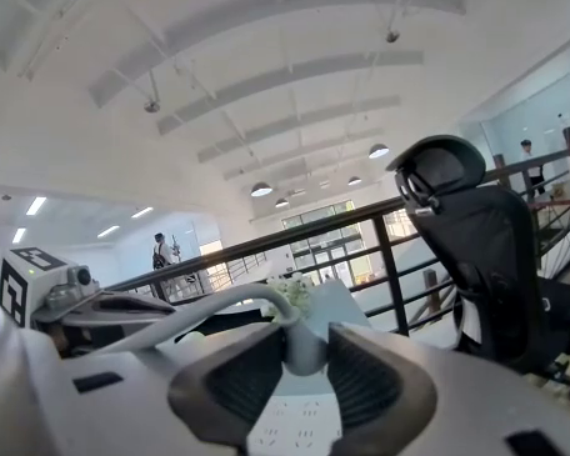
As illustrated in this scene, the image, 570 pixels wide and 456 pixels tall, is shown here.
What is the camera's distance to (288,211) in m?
7.045

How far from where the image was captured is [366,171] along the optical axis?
6349mm

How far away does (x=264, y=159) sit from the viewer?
5.617 m

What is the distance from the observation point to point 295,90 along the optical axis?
3265 millimetres

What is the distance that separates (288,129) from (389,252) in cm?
427.0

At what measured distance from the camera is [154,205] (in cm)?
352.1

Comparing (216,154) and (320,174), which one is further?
(320,174)

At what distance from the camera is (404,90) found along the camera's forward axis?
11.612 feet

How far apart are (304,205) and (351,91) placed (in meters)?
4.105

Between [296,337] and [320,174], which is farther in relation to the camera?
[320,174]

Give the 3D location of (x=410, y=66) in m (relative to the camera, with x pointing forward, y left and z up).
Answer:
(2.682, -2.496, 3.410)

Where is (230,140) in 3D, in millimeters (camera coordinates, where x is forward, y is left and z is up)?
(4499, 1403, 2191)

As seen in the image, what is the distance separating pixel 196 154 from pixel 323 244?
5.576m

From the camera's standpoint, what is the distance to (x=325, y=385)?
9.07 inches

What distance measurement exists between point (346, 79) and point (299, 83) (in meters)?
1.025

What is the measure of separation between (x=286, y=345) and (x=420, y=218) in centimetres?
66.7

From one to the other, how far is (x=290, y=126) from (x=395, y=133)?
323.6cm

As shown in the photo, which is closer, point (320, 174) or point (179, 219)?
point (179, 219)

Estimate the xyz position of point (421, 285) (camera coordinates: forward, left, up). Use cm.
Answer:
(223.2, -194.7, -84.1)

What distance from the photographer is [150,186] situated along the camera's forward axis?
3.417m

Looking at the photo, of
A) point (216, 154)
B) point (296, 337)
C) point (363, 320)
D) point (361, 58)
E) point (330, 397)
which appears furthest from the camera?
point (216, 154)

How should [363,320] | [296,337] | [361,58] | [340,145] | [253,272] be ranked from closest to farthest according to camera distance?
[296,337] → [363,320] → [361,58] → [340,145] → [253,272]

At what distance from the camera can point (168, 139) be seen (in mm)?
3589
